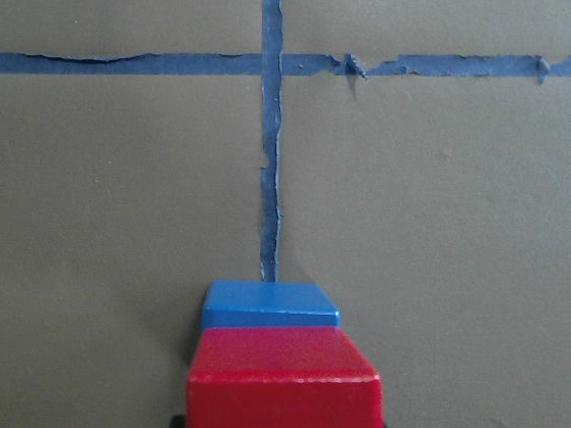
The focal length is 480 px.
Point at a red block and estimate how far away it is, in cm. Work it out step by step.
Position in the image: (256, 377)
Opposite edges: (188, 377), (379, 377)
Span in pixels = 379 - 188 = 191 px
Actual span ≈ 5.1 cm
Distance = focal length × actual span / span in pixels = 480 × 5.1 / 191 = 12.8 cm
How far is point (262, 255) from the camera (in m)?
0.220
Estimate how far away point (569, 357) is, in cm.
22.1
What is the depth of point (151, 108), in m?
0.220
